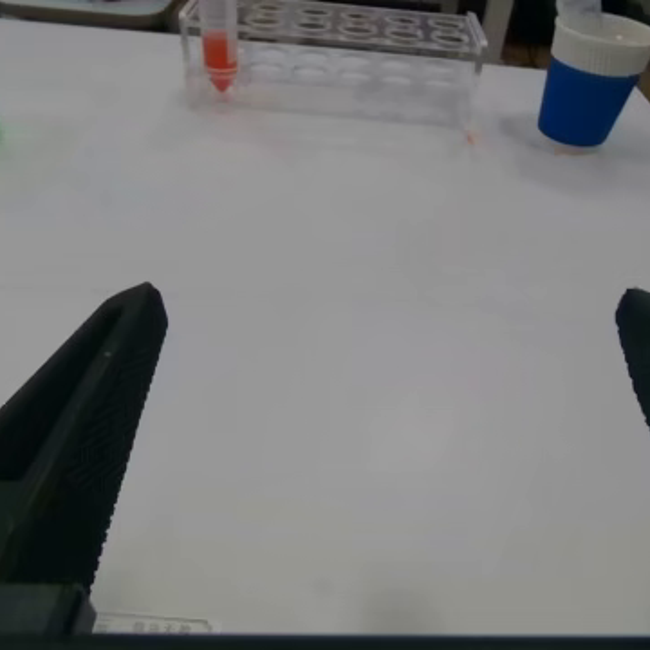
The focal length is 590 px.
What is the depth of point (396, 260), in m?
0.37
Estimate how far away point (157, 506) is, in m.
0.24
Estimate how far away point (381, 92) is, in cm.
50.2
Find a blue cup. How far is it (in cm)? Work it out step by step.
Position in the image: (602, 47)
Edge pixels: (547, 72), (632, 88)
Span in the image = √((632 - 547)² + (88 - 72)²) = 86 px
True span ≈ 6.5 cm
Depth = focal length × true span / span in the image = 590 × 6.5 / 86 = 44.6 cm
